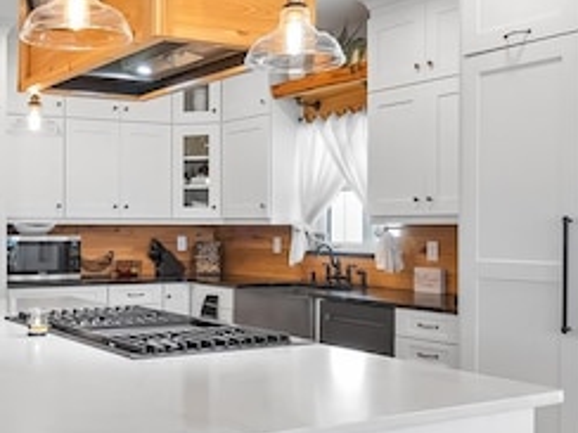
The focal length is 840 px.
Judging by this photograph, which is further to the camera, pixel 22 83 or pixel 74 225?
pixel 74 225

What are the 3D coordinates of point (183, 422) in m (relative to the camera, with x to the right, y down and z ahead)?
(-0.19, 0.37, 1.47)

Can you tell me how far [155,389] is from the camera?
1.75m

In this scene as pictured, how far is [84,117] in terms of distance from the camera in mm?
5578

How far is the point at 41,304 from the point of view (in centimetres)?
361

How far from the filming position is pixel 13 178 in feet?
17.4

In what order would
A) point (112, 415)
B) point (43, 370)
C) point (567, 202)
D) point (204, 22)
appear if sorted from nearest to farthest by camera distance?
point (112, 415) < point (43, 370) < point (204, 22) < point (567, 202)

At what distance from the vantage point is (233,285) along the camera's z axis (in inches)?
214

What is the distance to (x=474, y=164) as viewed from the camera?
378cm

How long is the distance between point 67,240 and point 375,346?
234 cm

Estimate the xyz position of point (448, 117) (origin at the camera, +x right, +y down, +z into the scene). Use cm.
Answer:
(75, -48, 434)

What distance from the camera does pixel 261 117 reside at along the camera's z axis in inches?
222

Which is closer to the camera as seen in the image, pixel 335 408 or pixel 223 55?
pixel 335 408

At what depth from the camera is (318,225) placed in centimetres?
564

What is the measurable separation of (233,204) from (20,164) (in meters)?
1.48

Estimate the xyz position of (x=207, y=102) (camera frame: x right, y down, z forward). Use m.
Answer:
(-0.60, -0.81, 6.01)

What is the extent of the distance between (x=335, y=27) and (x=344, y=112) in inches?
20.7

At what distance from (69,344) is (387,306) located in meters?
2.18

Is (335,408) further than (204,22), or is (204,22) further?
(204,22)

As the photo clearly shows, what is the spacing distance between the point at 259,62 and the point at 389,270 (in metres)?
2.94

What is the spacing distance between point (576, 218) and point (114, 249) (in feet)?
11.6

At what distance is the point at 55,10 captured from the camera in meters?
1.99

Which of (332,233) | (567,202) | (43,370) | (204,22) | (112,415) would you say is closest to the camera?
(112,415)
